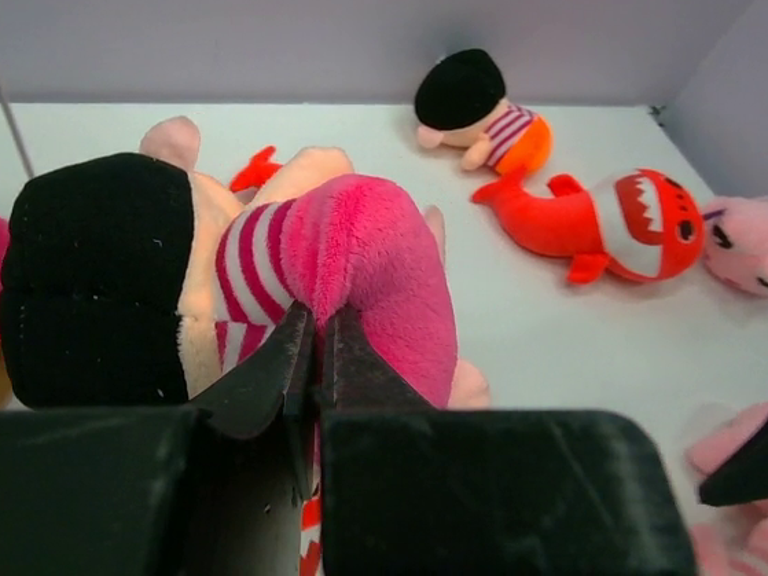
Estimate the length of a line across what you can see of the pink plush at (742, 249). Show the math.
Actual span ≈ 9.7 cm
Edge pixels: (742, 198), (742, 290)
Apparent span = 290 - 198 = 92 px
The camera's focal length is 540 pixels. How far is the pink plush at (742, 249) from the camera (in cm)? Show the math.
Depth = focal length * actual span / apparent span = 540 * 9.7 / 92 = 56.9 cm
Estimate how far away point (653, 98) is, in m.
0.791
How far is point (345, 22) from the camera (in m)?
0.589
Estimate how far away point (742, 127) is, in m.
0.707
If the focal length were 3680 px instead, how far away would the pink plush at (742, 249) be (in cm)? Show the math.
Depth = focal length * actual span / apparent span = 3680 * 9.7 / 92 = 388.0 cm
